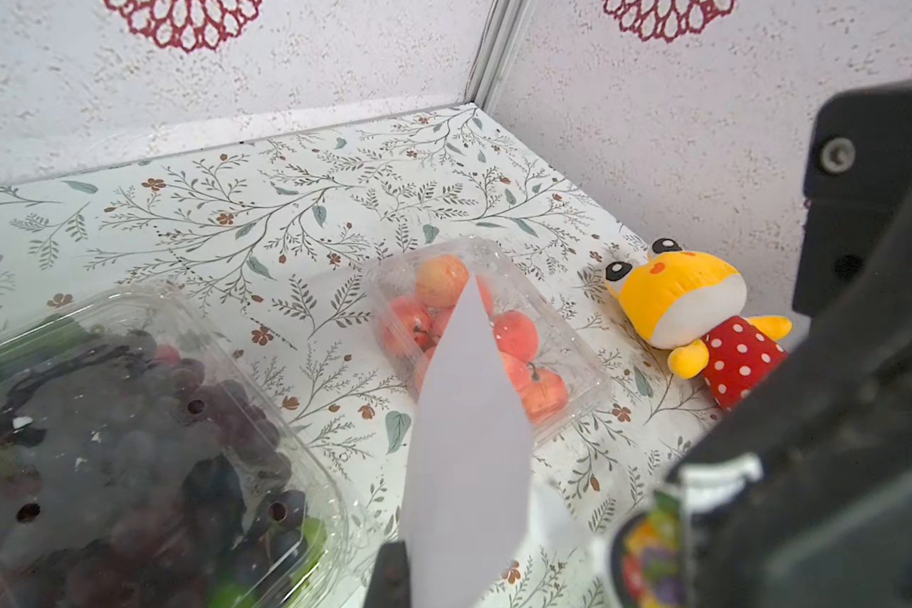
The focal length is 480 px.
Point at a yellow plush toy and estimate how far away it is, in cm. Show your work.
Position in the image: (680, 294)
Endpoints: (661, 348), (736, 270)
Size in the image = √((736 - 661)² + (348 - 270)²) = 108 px
Actual size ≈ 9.9 cm
Depth = focal length · actual size / size in the image = 480 · 9.9 / 108 = 44.0 cm
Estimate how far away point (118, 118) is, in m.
0.46
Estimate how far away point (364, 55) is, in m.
0.61
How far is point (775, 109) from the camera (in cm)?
52.3
